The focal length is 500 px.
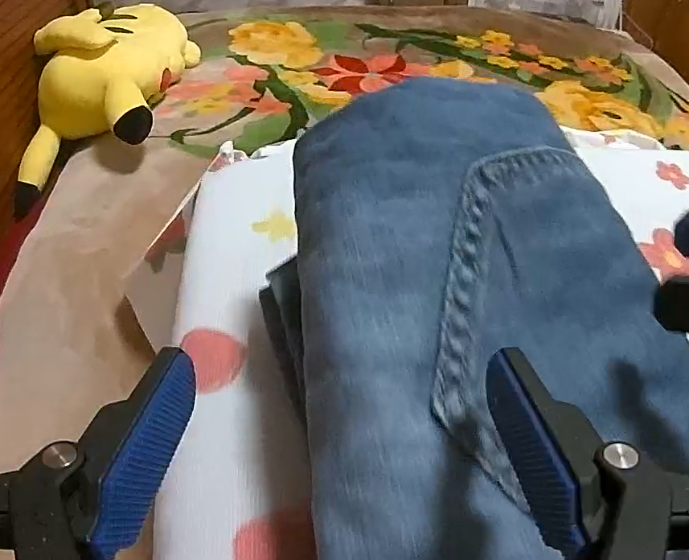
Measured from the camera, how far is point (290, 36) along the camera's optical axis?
3.303ft

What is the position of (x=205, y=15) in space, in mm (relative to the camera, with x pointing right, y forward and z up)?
(-339, 1044, 631)

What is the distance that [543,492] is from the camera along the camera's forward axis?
0.077m

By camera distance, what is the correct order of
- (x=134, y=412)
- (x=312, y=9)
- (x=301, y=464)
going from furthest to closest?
(x=312, y=9) → (x=301, y=464) → (x=134, y=412)

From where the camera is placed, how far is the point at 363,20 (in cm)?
108.8

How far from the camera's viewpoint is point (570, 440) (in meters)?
0.078

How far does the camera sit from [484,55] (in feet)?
3.316

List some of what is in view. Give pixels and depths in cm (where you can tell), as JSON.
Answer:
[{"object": "yellow plush toy", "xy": [103, 69], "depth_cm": 63.1}, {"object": "blue denim pants", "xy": [432, 272]}, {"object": "flowered brown blanket", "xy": [432, 63], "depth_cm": 96.9}]

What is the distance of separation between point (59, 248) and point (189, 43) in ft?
1.910

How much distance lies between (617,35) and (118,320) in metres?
1.521

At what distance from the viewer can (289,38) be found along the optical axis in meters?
1.001

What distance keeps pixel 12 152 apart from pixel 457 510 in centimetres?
77.8

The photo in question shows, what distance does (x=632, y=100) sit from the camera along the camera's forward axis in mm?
926

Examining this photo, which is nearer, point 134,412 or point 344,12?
point 134,412

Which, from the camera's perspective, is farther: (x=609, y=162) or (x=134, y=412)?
(x=609, y=162)

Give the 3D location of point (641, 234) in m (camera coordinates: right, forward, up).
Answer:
(0.184, 0.266, 0.024)

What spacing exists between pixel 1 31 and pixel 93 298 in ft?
1.532

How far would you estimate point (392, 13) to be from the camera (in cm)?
113.5
